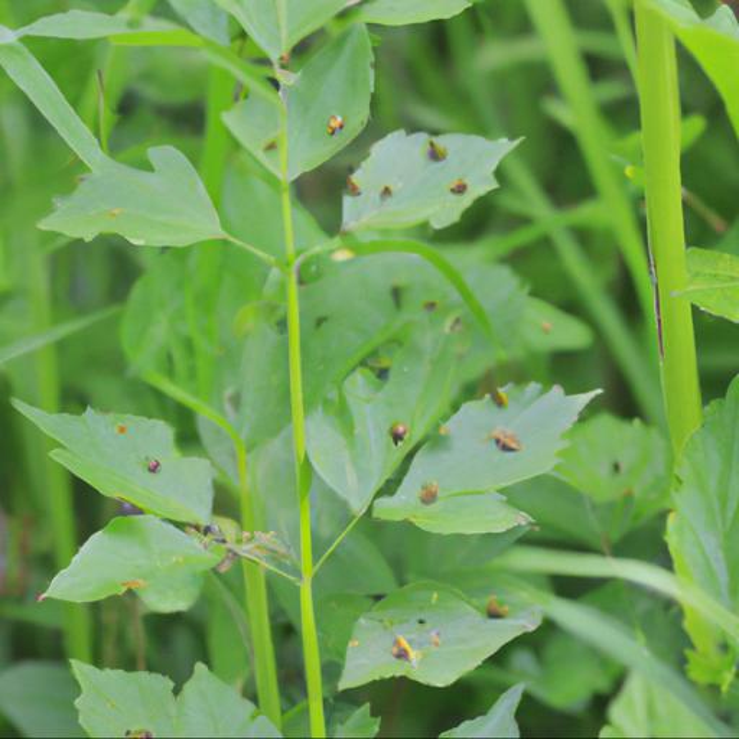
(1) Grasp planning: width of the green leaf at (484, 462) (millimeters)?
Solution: 36 mm
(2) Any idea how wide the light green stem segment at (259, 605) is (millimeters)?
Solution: 6 mm
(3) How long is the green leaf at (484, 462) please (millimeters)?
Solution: 67 mm
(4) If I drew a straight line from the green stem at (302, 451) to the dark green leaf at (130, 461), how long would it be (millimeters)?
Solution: 48 mm
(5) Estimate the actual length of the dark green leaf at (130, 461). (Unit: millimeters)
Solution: 61 mm
